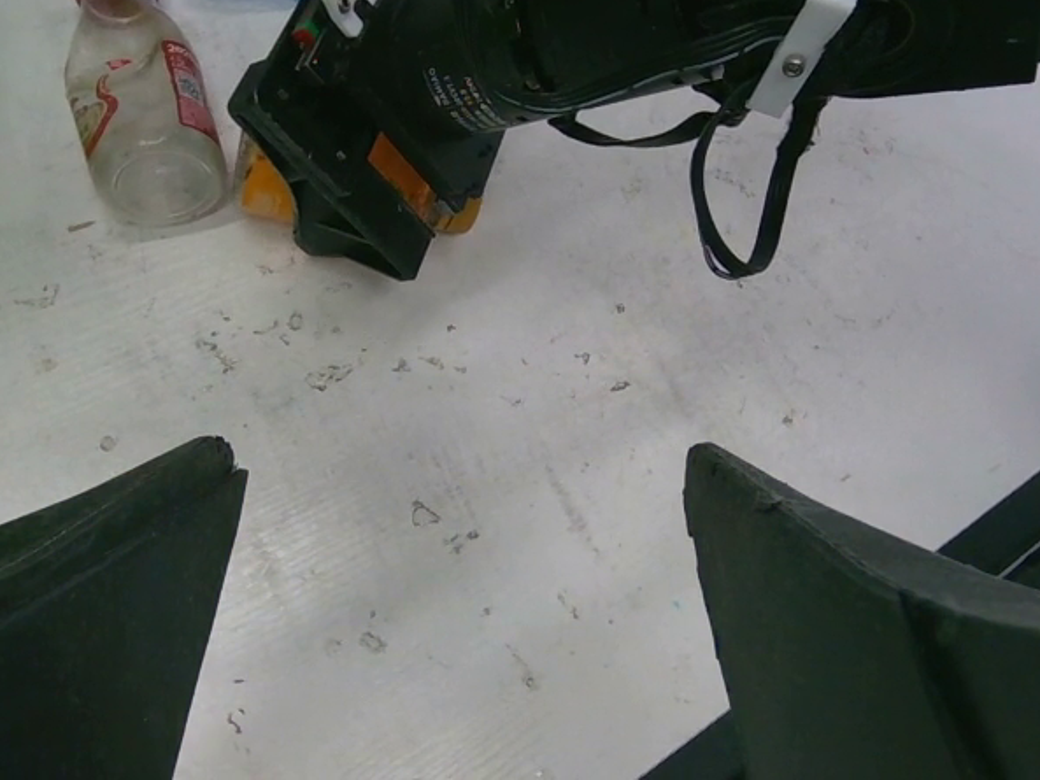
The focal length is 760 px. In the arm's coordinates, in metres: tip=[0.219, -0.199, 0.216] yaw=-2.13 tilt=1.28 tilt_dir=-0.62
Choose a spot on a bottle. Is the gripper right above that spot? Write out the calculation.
Bottle: pixel (134, 79)
Where the gripper would land: (369, 577)
Error right in the picture: about -0.124 m
Error up in the picture: about 0.204 m
Picture right, in the arm's axes = (cos(yaw), sin(yaw)) = (cos(-2.13), sin(-2.13)) = (-0.531, -0.848)
Picture up, in the arm's axes = (-sin(yaw), cos(yaw)) = (0.848, -0.531)
Move = error right * picture right + error up * picture up = -0.124 * (-0.531, -0.848) + 0.204 * (0.848, -0.531) = (0.239, -0.003) m
Target = tip + move = (0.219, -0.199) + (0.239, -0.003) = (0.458, -0.202) m
Length of the move = sqrt(0.239^2 + (-0.003)^2) = 0.239 m
Lined up (within 0.02 m)? 0.239 >= 0.02, so no
